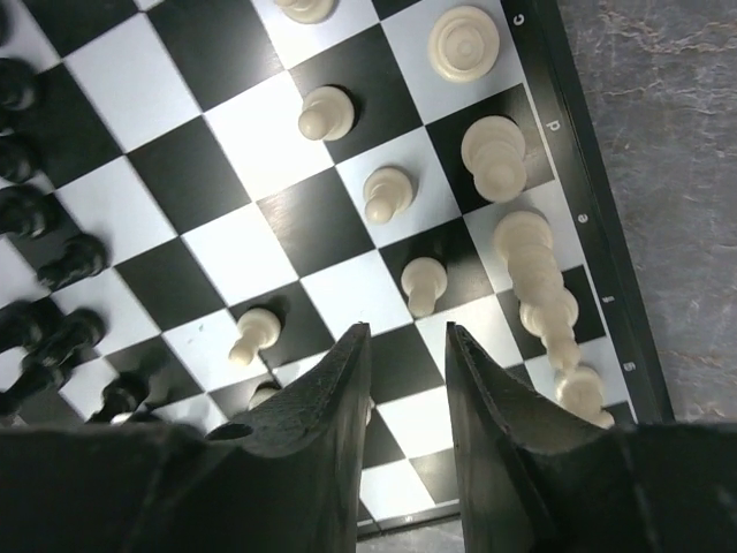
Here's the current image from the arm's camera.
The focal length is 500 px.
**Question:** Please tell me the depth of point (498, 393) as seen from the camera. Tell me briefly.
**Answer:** The distance from the camera to point (498, 393) is 3.5in.

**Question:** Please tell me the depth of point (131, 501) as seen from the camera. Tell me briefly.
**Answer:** The distance from the camera to point (131, 501) is 1.3in.

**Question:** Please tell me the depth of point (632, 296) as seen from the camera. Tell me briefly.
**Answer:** The distance from the camera to point (632, 296) is 6.5in.

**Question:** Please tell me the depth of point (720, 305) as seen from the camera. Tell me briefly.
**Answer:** The distance from the camera to point (720, 305) is 7.0in.

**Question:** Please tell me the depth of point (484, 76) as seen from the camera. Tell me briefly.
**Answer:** The distance from the camera to point (484, 76) is 5.6in.

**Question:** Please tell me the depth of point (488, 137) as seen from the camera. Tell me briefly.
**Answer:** The distance from the camera to point (488, 137) is 5.5in.

